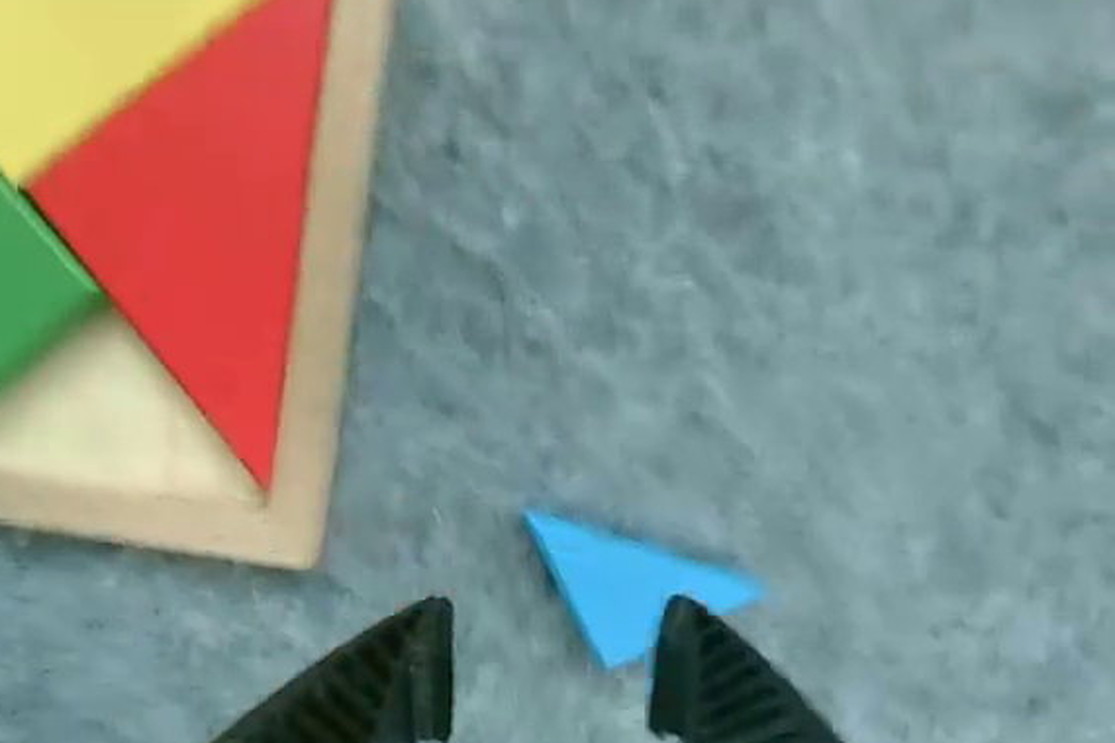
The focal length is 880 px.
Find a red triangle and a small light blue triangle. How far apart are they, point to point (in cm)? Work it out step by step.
Red triangle: pixel (177, 202), depth ≈ 15.5 cm
Small light blue triangle: pixel (616, 581), depth ≈ 16.4 cm
Offset in the image plane ≈ 10.3 cm
Depth offset = 16.4 - 15.5 = 0.9 cm
Total distance = √(offset in the image plane² + depth offset²) = √(10.3² + 0.9²) = 10.3 cm
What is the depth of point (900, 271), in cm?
16.3
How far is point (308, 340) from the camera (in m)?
0.158
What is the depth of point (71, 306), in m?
0.157
